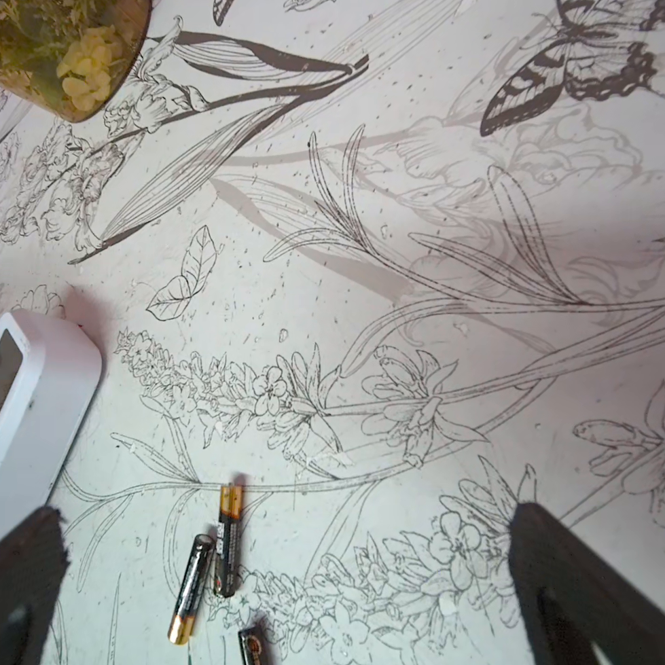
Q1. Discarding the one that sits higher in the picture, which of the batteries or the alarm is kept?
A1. The batteries.

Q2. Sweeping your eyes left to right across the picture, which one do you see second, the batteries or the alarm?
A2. The batteries.

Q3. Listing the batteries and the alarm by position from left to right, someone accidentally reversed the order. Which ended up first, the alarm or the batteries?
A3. The batteries.

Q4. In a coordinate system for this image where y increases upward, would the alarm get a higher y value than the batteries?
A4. Yes.

